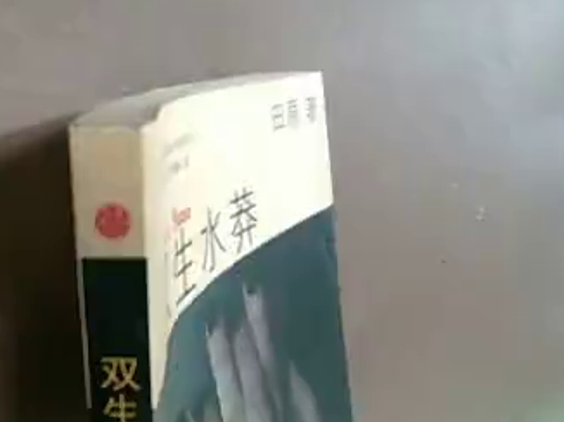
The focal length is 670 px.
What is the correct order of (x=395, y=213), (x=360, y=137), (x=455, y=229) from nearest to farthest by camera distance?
(x=360, y=137) → (x=395, y=213) → (x=455, y=229)

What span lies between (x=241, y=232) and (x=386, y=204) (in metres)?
0.16

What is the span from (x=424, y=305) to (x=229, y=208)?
220 millimetres

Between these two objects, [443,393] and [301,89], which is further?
[443,393]

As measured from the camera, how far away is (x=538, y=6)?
53.1 cm

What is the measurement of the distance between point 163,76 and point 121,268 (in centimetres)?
12.5

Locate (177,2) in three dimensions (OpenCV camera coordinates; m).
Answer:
(-0.034, -0.066, 0.216)

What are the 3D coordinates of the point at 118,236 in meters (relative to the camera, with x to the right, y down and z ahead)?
(-0.024, 0.004, 0.095)

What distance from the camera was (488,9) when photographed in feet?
1.46

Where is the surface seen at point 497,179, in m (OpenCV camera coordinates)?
(0.137, -0.020, 0.460)

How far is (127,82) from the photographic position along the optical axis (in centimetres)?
19.7

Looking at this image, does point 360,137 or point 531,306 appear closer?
point 360,137

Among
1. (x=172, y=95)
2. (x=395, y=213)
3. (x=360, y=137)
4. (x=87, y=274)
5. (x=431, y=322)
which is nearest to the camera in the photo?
(x=87, y=274)

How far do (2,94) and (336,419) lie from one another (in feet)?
0.54

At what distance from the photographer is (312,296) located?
0.750 feet

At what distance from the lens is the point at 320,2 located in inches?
11.21

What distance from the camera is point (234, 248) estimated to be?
0.585ft

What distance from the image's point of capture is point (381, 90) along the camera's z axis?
0.33 meters

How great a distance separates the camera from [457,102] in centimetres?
40.4

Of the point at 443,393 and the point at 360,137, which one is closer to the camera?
the point at 360,137

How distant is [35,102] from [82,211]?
8.9 cm

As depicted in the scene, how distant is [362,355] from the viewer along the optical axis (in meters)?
0.31

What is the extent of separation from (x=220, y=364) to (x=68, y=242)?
2.08 inches
